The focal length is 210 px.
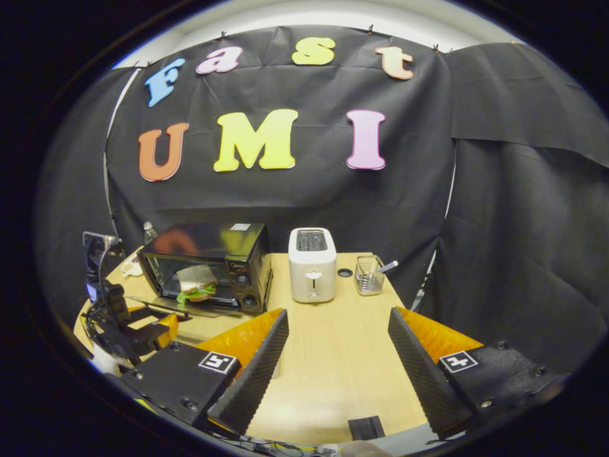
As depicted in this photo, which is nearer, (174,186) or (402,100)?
(402,100)

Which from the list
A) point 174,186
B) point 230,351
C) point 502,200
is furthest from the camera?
point 174,186

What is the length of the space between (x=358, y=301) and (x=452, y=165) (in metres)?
0.817

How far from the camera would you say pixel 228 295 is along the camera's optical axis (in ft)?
1.696

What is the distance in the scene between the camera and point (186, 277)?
1.672ft

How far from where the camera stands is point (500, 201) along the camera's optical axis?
18.10 inches

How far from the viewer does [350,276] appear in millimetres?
687

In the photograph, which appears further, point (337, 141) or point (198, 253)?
point (337, 141)

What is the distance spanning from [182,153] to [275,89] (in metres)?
0.507

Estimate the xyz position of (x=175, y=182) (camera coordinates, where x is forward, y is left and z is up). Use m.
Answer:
(0.768, 0.595, 0.236)

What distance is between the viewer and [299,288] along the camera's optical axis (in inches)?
21.55

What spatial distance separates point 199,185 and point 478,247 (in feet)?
3.948

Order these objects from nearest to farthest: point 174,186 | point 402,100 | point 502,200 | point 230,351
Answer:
point 230,351 → point 502,200 → point 402,100 → point 174,186

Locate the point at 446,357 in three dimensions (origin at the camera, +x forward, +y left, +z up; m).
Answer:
(0.056, -0.061, -0.066)

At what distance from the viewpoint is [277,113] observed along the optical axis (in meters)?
0.721

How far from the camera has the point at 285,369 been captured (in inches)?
13.29

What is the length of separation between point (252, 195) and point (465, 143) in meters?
0.973

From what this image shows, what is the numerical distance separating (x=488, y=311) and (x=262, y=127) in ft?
4.104

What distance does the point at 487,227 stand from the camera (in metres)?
0.540

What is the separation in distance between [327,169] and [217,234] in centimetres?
50.6

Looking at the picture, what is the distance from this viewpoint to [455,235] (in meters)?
0.752

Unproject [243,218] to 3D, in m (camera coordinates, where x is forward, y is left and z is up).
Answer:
(0.848, 0.265, 0.048)

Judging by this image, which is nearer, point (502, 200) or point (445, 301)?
point (502, 200)
